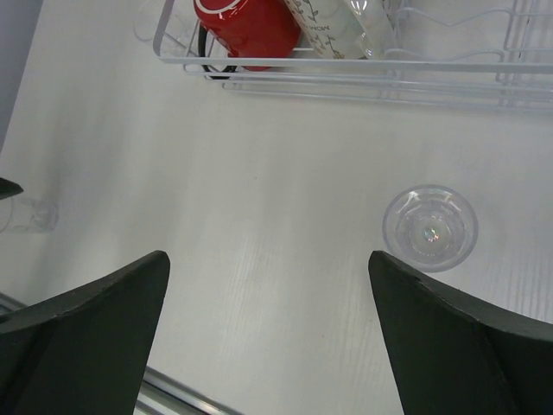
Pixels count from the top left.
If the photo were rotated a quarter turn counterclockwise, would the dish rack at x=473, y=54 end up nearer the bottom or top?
Top.
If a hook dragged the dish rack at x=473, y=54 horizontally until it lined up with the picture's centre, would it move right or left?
Left.
